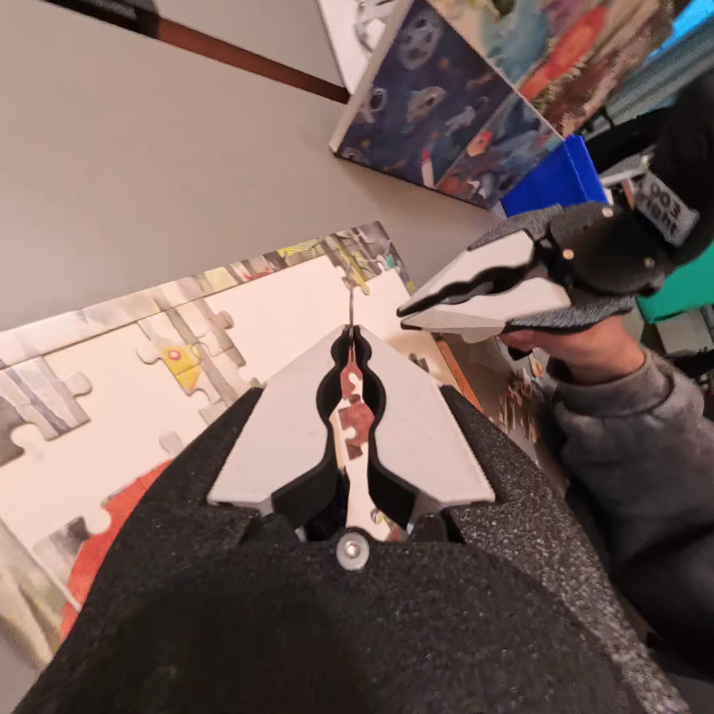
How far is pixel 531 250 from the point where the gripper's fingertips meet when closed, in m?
0.138

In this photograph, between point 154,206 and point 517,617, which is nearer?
point 517,617

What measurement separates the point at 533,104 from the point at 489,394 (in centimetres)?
30.1

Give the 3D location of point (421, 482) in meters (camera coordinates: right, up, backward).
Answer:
(0.015, -0.028, -0.067)

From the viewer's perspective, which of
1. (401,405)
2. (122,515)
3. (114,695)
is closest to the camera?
(114,695)

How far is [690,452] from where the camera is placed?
277 millimetres

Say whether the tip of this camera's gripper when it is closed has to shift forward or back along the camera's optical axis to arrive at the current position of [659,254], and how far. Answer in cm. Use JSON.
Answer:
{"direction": "forward", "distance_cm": 2.8}

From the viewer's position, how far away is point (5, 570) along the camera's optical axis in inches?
3.99

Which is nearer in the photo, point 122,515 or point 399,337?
point 122,515

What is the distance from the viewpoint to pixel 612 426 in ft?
0.952

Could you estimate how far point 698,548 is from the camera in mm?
300

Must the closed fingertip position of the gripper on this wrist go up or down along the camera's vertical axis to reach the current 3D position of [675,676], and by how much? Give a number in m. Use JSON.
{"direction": "down", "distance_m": 0.337}

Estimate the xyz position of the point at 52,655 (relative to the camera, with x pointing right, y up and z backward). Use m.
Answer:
(-0.105, -0.103, -0.103)

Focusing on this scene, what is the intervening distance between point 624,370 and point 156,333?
1.164ft

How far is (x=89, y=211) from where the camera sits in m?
0.142

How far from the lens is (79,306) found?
13.1cm

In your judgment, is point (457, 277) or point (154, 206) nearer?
point (154, 206)

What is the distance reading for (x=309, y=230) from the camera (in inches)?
8.85

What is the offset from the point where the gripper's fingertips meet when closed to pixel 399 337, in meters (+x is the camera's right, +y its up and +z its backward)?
(0.037, 0.002, -0.105)

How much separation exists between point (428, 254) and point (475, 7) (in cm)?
17.3

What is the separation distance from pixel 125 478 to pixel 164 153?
174 millimetres

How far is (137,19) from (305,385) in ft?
0.872

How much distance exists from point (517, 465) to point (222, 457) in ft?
0.231

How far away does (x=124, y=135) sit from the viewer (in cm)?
16.1

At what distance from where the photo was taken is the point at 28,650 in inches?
3.95

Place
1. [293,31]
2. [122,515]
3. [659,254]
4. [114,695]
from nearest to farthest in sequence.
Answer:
[114,695]
[122,515]
[659,254]
[293,31]

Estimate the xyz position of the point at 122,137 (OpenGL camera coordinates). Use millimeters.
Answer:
(-125, 117, -160)
